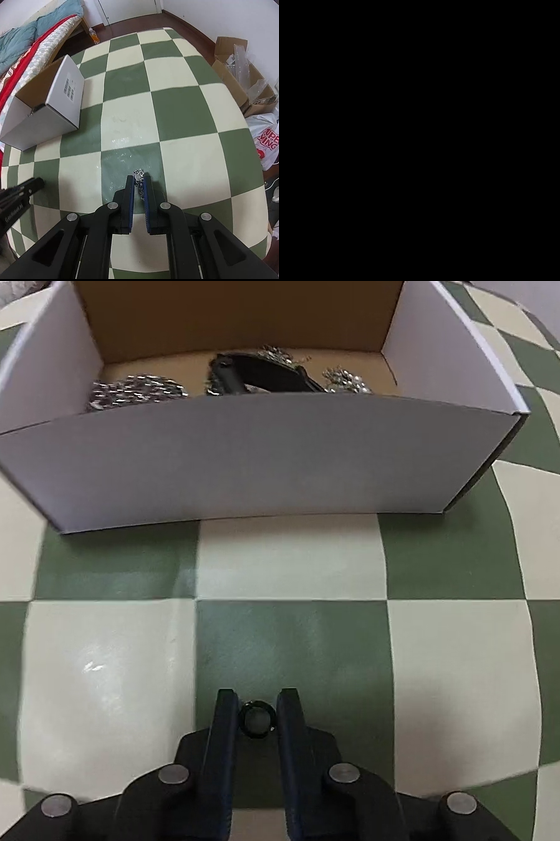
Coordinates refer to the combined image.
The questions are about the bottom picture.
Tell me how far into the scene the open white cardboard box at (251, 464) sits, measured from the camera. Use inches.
It's 4.9in away.
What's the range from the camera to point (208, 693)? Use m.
Somewhere near 0.132m.
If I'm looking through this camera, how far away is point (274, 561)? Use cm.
Somewhere near 15.3cm.
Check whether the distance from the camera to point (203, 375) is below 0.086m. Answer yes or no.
No.
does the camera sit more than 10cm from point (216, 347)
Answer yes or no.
Yes.
